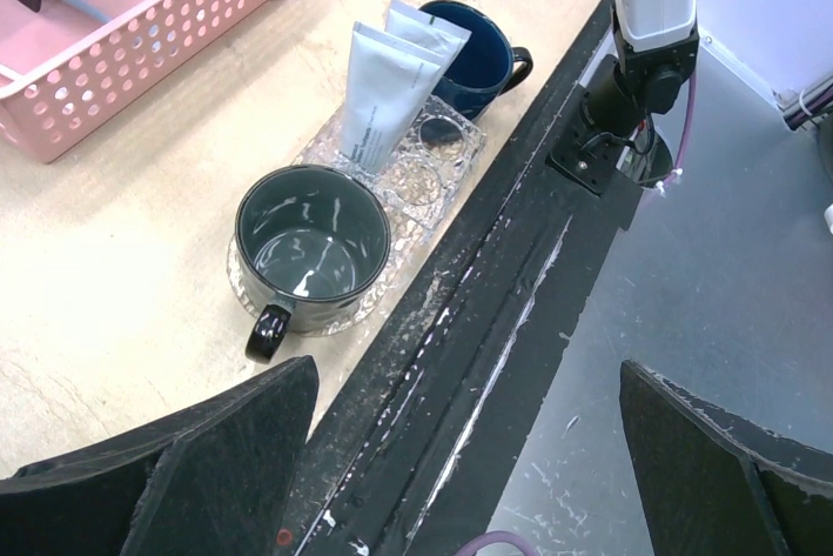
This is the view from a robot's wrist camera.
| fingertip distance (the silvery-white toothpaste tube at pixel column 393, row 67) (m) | 0.199 |
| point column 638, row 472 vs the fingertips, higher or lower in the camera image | lower |
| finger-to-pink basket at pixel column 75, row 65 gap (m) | 0.322 |
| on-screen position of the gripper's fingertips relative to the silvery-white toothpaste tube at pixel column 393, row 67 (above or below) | below |
